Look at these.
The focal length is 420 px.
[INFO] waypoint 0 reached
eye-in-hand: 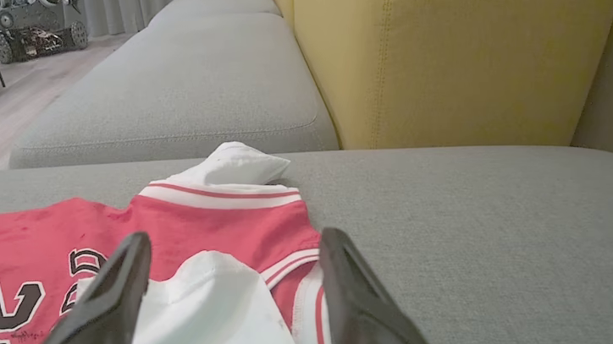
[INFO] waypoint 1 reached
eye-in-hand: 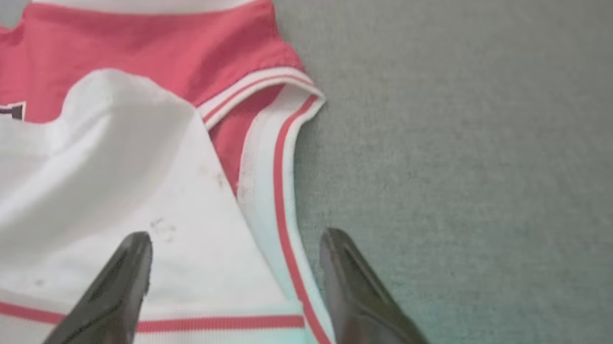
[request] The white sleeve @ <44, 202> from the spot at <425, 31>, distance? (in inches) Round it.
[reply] 8 inches
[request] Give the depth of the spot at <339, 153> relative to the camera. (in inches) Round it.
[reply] 7 inches
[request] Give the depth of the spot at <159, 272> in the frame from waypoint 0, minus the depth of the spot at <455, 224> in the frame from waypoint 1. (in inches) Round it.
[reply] 4 inches
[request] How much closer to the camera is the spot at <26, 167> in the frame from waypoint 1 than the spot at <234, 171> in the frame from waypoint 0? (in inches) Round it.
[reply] 8 inches
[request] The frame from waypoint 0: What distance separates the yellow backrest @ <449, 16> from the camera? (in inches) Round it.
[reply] 22 inches
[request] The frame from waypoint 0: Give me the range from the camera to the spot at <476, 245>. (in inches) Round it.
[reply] 13 inches
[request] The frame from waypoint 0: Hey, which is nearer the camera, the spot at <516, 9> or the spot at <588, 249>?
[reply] the spot at <588, 249>
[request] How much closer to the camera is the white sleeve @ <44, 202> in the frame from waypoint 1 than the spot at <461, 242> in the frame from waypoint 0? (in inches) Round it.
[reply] 8 inches
